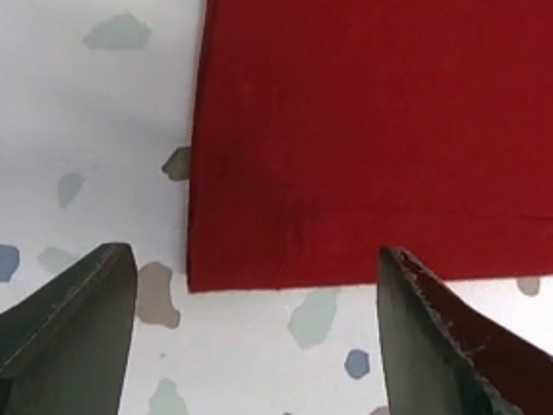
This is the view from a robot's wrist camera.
How far would I have to move to get from the surface at (x=250, y=286) to the surface at (x=18, y=157) in a straight line (mm)? No need to be exact. Spell it out.
Sixty-five millimetres.
does the surface at (x=219, y=134) sit further than 120 millimetres away from the lens
(yes/no)
Yes.
Depth reading at the surface at (x=87, y=166) (mm)? No need to be exact. Spell it out.
One hundred seventy-three millimetres.
Tell me whether the surface at (x=116, y=298) is closer to the camera than the surface at (x=18, y=157). (yes/no)
Yes.
Estimate depth: the surface at (x=43, y=182). Report lengths in mm. No need to be exact. Spell it out.
One hundred seventy-two millimetres.
Would you say the surface at (x=250, y=286) sits under 91 millimetres away from the camera? (yes/no)
No.
